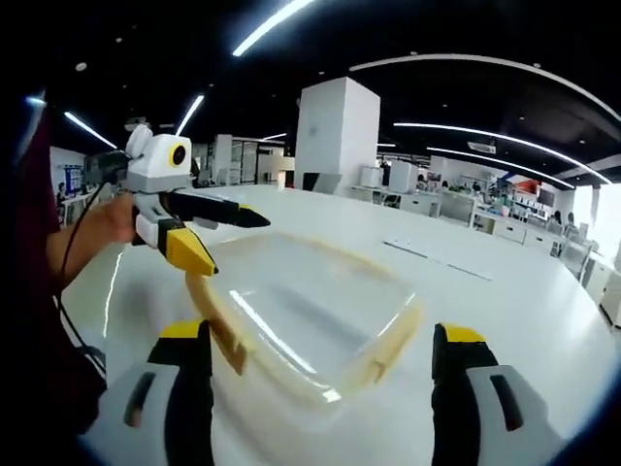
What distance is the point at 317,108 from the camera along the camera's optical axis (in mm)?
3079

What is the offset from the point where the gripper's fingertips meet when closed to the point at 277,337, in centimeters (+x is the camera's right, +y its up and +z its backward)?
(-5.9, -4.9, -6.5)

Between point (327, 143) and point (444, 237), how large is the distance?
2.917 m

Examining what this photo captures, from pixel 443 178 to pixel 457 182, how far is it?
56.4 cm

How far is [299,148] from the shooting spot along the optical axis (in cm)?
350.8

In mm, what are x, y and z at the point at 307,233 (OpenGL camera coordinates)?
(-43, 10, -538)

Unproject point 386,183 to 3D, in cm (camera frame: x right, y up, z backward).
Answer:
(94.4, 79.5, -290.2)

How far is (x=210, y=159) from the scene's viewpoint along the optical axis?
530.2 cm

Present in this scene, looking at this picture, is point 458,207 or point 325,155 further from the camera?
point 325,155

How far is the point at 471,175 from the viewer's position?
5085 millimetres

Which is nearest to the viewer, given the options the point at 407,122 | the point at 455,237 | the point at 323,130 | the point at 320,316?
the point at 320,316

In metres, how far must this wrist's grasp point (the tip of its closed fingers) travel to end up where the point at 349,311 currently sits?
0.126

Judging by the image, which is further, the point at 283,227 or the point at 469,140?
the point at 469,140

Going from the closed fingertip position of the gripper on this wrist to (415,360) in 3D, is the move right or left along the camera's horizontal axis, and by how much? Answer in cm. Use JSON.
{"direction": "right", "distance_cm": 8.2}

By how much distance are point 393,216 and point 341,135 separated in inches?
98.09

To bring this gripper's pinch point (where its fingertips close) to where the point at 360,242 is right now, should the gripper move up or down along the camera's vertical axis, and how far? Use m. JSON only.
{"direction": "up", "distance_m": 0.043}

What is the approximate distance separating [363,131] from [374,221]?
3.064 m

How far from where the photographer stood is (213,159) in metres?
5.215

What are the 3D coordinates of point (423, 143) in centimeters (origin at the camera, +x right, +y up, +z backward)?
(312.9, 294.1, -540.5)

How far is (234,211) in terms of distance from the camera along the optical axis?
24.1 cm

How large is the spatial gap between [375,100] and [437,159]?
330.4 centimetres

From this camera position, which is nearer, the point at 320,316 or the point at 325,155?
the point at 320,316

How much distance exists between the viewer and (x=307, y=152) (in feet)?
11.129

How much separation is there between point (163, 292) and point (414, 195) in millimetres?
2567

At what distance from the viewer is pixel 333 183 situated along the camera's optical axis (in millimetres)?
1878

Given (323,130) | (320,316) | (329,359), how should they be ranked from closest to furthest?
1. (329,359)
2. (320,316)
3. (323,130)

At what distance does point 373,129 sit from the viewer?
336.2 centimetres
